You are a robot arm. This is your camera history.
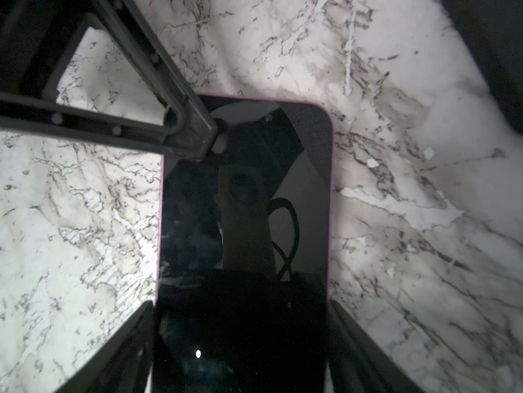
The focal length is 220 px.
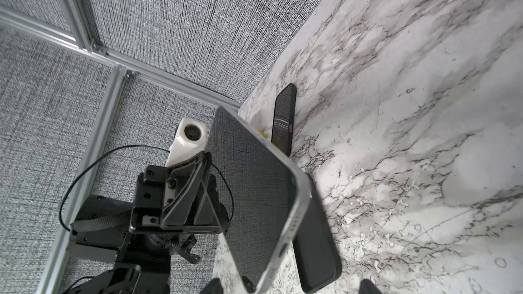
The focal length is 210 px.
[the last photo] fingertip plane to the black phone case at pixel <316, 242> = 15.0 centimetres
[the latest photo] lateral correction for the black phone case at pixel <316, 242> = Right: 3.6 centimetres
